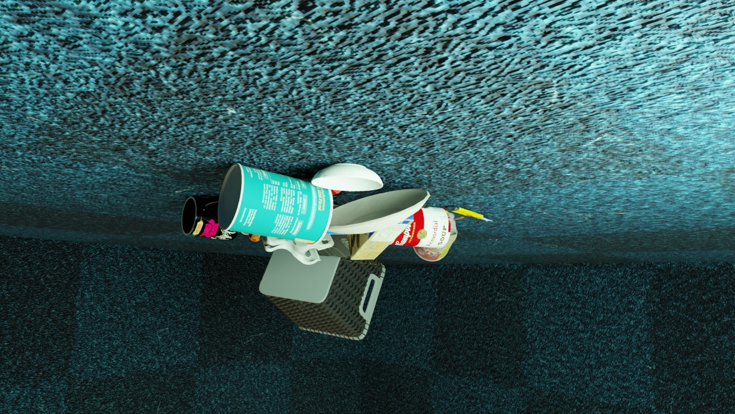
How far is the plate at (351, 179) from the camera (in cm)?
76.6
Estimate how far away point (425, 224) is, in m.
1.04
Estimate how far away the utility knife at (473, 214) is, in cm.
115.4
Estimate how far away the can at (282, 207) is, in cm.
79.7
